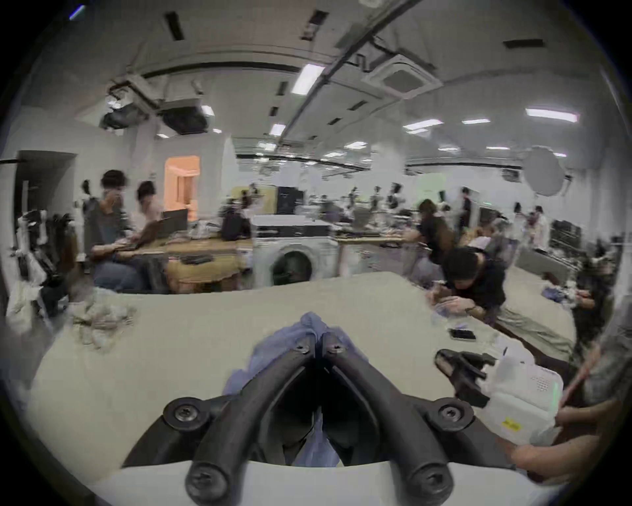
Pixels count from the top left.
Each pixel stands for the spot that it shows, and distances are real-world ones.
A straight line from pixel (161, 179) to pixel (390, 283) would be 6.40 m long.
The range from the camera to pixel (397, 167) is 5.96 m.
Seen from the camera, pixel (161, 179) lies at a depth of 4.09 m.
